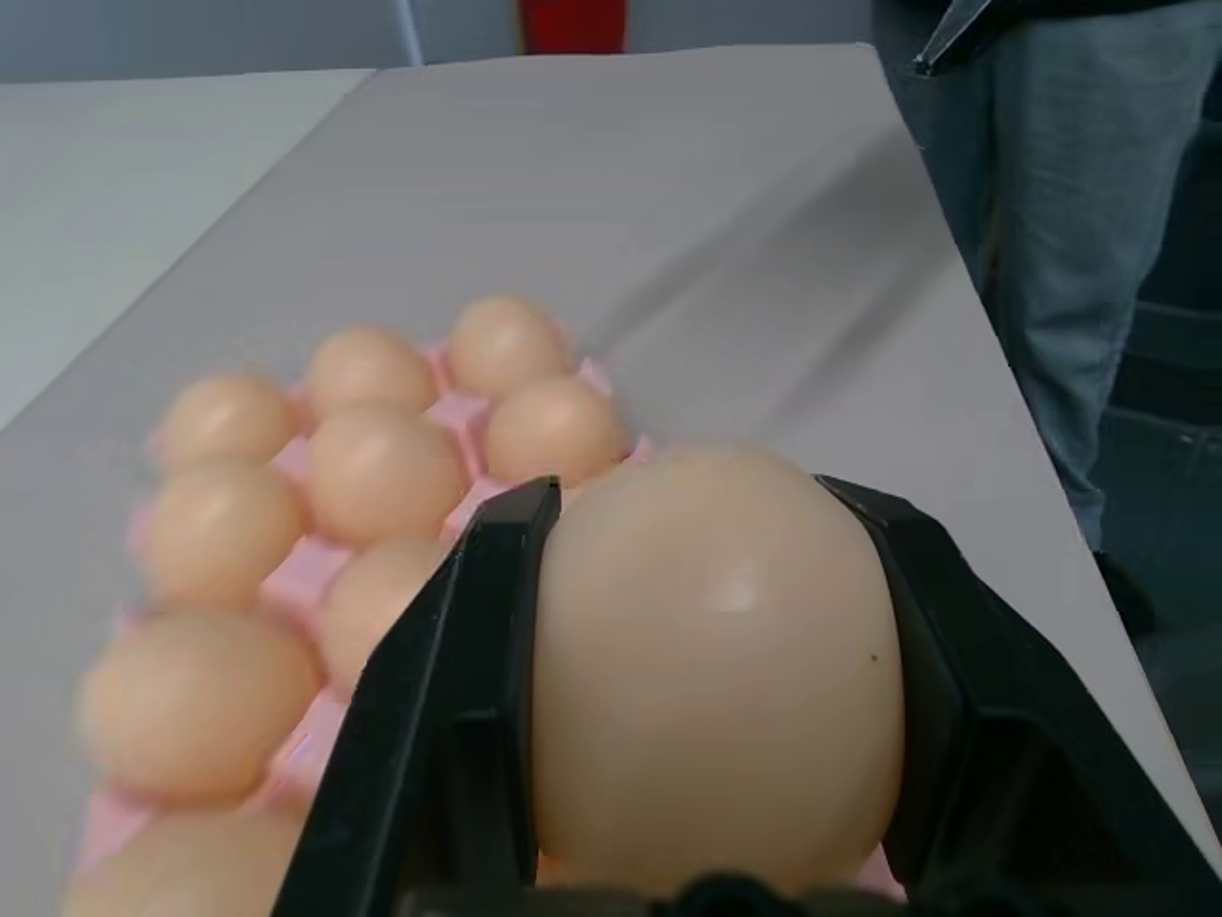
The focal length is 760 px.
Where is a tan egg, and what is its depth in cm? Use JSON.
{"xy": [193, 698], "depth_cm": 14.5}
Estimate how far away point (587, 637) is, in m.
0.068
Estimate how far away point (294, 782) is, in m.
0.140
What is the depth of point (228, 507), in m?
0.184
